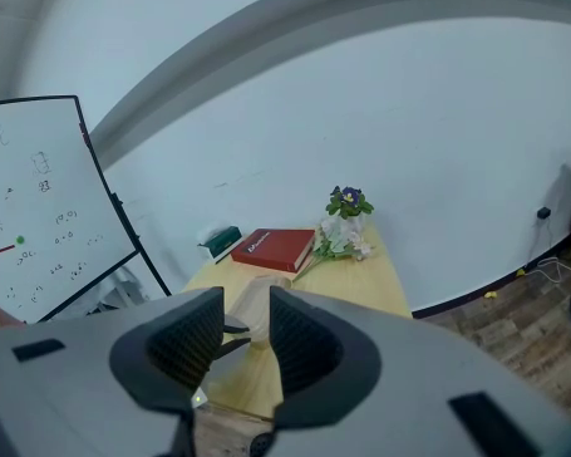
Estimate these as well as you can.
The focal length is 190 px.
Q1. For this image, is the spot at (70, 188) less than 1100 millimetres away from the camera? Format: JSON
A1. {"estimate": true}

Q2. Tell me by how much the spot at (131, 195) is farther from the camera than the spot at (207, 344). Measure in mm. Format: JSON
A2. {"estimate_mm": 741}

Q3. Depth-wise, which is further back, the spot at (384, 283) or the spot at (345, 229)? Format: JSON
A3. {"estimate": "spot at (345, 229)"}

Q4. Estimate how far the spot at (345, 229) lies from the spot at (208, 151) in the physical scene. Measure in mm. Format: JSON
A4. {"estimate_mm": 577}

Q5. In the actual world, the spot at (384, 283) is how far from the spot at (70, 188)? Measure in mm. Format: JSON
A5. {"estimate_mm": 1124}

